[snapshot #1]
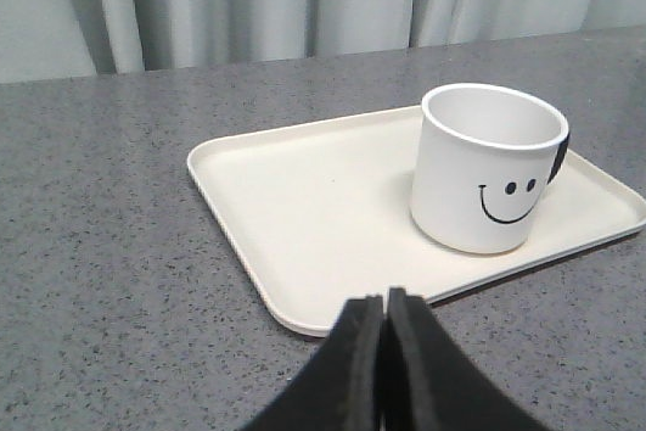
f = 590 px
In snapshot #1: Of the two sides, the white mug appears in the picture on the right.
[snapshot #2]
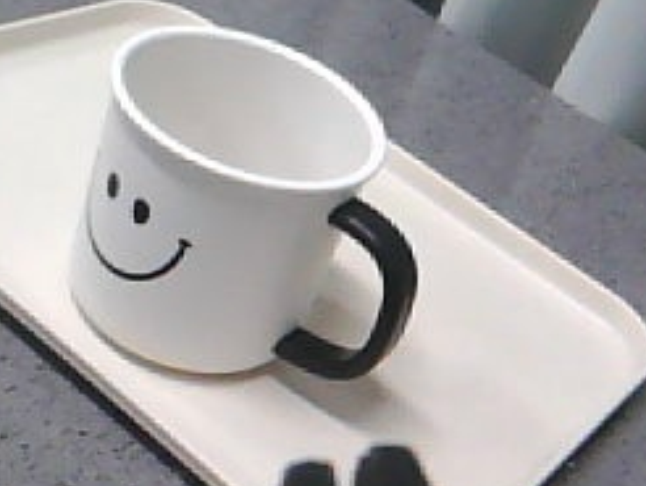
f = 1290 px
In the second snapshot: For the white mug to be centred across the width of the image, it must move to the right.
